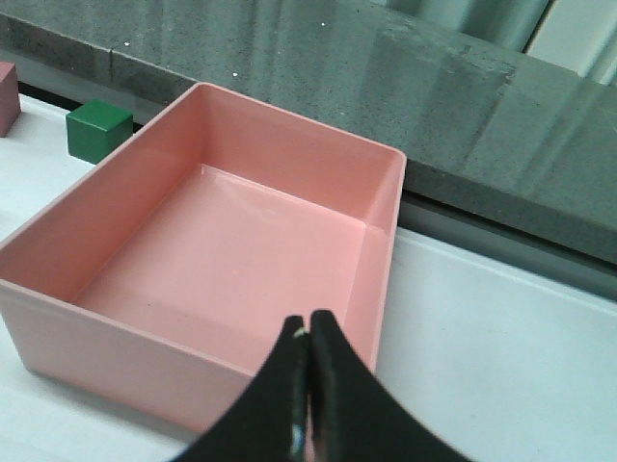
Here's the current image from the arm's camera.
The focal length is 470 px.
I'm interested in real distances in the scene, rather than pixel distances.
Distance of the point at [99, 88] relative to the point at [330, 42]?
35.8 cm
depth check: the point at [330, 42] beyond the point at [346, 285]? (yes/no)
Yes
Judging from the image, how far is the point at [83, 136] from the point at [536, 210]?
49.4 cm
Which one's nearer, the point at [449, 434] or the point at [99, 88]?
The point at [449, 434]
